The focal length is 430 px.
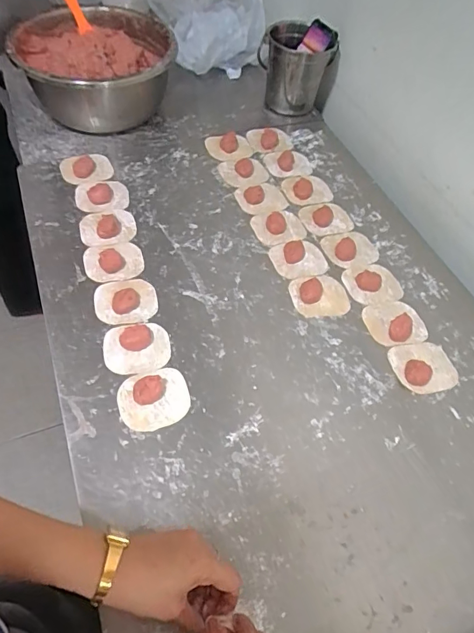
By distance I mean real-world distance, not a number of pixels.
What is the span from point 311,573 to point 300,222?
0.504 m

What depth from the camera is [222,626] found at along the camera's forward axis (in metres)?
0.379

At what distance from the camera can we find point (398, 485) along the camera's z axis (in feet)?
1.602

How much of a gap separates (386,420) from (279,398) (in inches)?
5.27

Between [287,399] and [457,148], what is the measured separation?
0.493 metres

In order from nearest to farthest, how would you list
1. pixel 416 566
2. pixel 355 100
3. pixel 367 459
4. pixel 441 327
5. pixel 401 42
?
pixel 416 566 < pixel 367 459 < pixel 441 327 < pixel 401 42 < pixel 355 100

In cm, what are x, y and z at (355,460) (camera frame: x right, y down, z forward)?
(13.7, 16.7, 50.2)

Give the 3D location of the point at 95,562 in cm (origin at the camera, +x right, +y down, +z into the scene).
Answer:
(-11.3, 19.6, 34.4)

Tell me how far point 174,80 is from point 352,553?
89.7 centimetres

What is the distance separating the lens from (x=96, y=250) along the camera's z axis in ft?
2.117

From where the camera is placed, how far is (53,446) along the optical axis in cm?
126.3

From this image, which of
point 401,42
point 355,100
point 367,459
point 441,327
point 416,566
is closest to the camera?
point 416,566

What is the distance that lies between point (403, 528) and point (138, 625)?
0.281 metres

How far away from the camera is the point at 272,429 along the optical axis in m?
0.514

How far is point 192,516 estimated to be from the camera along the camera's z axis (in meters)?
0.453

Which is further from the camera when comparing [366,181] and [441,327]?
[366,181]

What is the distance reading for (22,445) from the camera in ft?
4.112

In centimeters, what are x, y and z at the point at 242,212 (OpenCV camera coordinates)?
(0.9, -17.4, 72.7)

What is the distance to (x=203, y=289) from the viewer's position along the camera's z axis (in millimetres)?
626

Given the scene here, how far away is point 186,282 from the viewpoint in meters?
0.629

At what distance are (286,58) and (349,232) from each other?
0.370 m

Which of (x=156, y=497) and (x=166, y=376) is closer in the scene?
(x=156, y=497)

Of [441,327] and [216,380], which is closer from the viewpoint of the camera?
[216,380]
